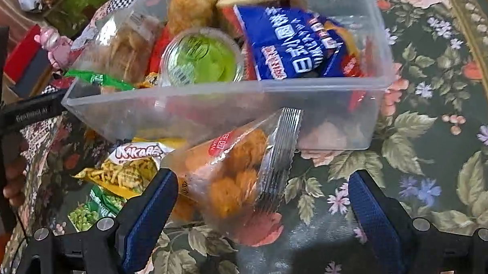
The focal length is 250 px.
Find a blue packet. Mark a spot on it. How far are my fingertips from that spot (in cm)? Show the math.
Where the fingertips would meet: pixel (263, 178), depth ≈ 12.9 cm
Blue packet: pixel (288, 48), depth ≈ 13.9 cm
Ahead = object depth − fingertip depth = 13.9 − 12.9 = 1.0 cm
Right of the fingertips ≈ 1.4 cm
Down from the fingertips ≈ -7.1 cm
Distance = √(ahead² + right² + down²) = √(1.0² + 1.4² + (-7.1)²) = 7.3 cm
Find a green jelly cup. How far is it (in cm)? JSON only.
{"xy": [200, 56], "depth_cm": 16.8}
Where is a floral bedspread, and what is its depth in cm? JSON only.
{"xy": [460, 147], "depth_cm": 12.2}
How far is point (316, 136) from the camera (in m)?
0.14
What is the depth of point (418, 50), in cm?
17.8
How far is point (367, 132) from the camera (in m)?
0.13
